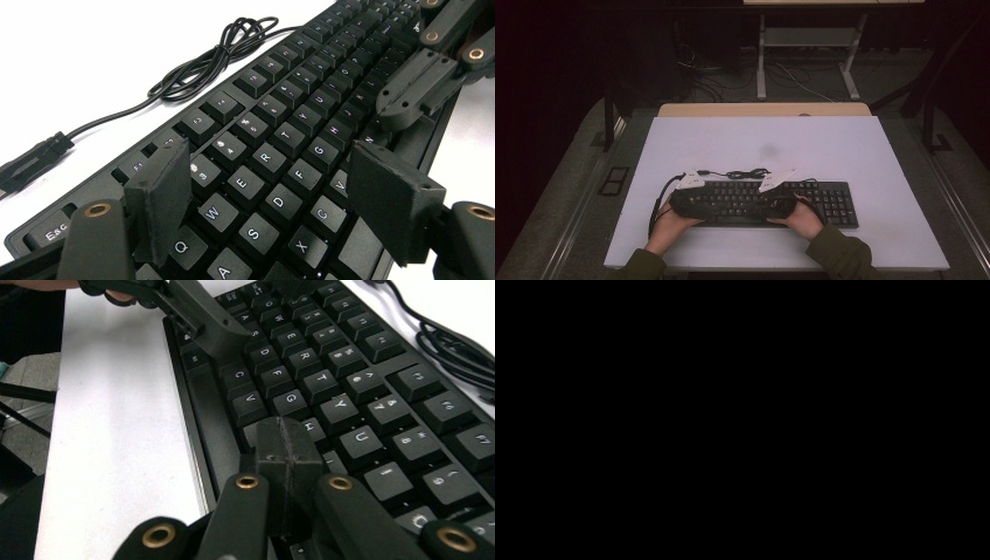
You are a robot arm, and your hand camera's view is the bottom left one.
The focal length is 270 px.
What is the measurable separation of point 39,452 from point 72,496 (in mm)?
1207

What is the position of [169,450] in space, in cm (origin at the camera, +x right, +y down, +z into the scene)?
(-4.5, 1.7, 15.6)

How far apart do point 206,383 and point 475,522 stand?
13.3cm

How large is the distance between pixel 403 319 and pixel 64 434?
241mm

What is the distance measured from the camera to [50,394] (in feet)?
3.64

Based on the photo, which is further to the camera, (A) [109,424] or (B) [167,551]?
(A) [109,424]

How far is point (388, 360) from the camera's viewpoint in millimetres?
140

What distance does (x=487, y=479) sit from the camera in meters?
0.10

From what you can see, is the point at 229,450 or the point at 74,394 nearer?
the point at 229,450

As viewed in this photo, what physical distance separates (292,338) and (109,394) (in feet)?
0.43

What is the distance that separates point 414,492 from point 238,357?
4.42 inches

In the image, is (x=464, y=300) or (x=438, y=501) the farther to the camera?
(x=464, y=300)

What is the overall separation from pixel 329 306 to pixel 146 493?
0.15 meters

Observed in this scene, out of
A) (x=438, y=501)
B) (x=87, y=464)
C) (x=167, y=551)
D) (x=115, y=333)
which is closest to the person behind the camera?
(x=167, y=551)

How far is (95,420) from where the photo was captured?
0.594 feet

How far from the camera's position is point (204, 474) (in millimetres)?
129

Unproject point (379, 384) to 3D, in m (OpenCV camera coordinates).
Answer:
(0.064, -0.017, 0.129)

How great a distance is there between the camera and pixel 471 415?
11.3 cm

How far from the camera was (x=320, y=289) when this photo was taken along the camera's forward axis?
18.0 centimetres

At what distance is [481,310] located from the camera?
17.2 centimetres

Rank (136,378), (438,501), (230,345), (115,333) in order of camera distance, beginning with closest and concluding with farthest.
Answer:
(438,501) < (230,345) < (136,378) < (115,333)

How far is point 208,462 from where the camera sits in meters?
0.13

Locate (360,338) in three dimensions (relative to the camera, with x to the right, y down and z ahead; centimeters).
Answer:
(6.4, -4.6, 15.2)
